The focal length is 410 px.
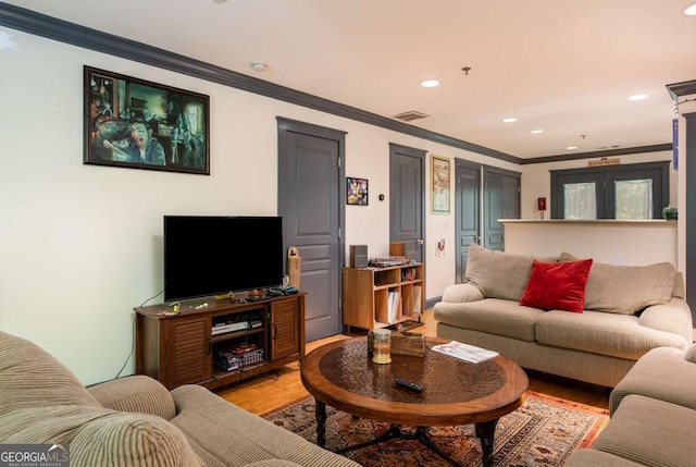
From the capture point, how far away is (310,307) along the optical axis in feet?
13.4

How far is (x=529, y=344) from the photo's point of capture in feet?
9.94

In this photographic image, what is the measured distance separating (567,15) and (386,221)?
2905mm

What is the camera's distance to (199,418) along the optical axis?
154 cm

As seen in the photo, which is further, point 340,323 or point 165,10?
point 340,323

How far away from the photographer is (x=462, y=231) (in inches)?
253

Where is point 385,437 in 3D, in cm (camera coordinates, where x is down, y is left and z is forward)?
(107, -20, 217)

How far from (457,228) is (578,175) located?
10.1 feet

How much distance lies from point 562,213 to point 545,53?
554cm

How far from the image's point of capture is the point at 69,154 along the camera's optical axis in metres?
2.59

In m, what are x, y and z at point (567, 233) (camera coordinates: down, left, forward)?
(0.00, -2.41, 4.54)

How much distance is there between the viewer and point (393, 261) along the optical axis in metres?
4.56

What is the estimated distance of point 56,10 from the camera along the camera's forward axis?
240 centimetres

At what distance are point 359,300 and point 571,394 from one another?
2.07 meters

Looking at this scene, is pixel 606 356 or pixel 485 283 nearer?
pixel 606 356

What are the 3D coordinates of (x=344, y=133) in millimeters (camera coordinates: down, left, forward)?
(-1070, 41, 4410)

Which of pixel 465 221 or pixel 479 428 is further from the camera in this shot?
pixel 465 221

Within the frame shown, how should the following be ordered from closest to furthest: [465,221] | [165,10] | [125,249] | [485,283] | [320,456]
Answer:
[320,456] < [165,10] < [125,249] < [485,283] < [465,221]

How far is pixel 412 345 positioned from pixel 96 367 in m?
2.08

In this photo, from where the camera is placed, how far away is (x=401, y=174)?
17.2ft

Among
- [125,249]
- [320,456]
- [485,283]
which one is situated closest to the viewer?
[320,456]

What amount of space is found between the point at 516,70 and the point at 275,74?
1.99 m

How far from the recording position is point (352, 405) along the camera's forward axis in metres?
1.65
